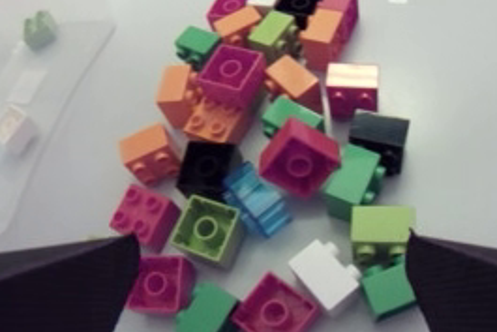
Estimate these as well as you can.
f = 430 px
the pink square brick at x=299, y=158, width Just about 3.5 centimeters.
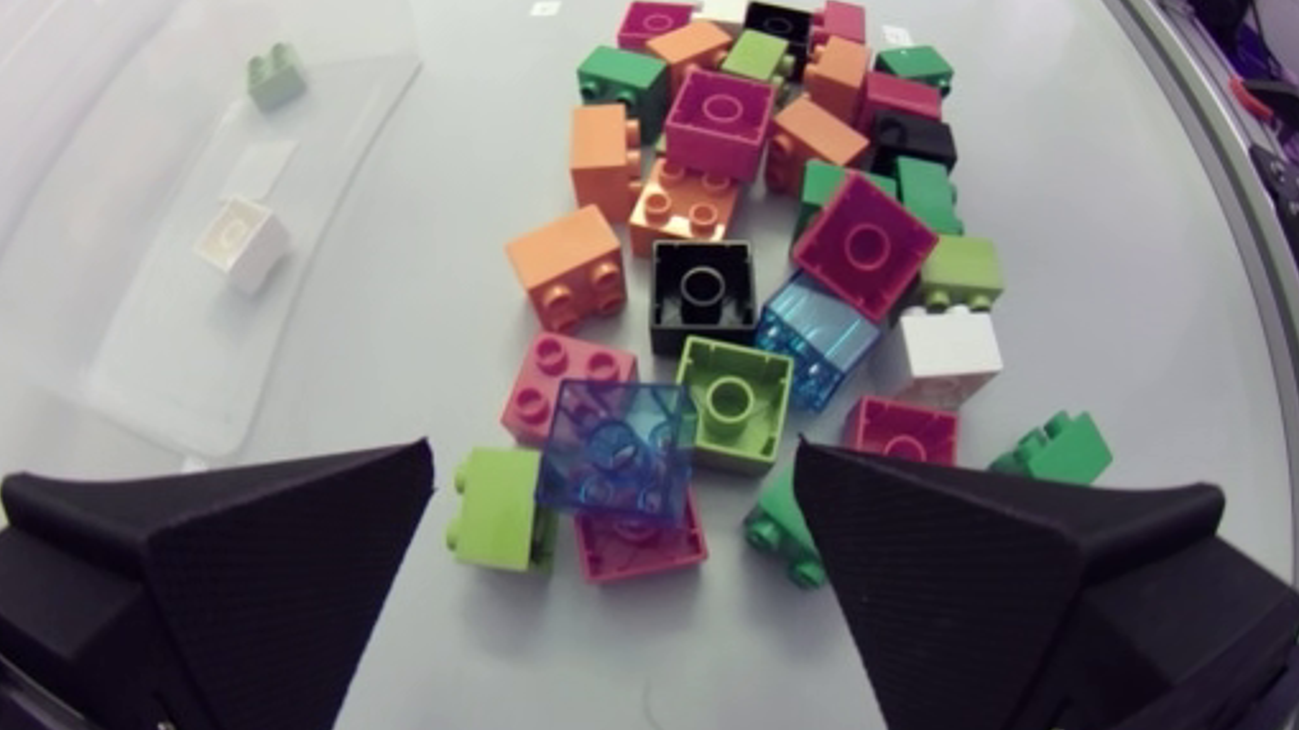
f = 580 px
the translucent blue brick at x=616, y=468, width Just about 3.5 centimeters.
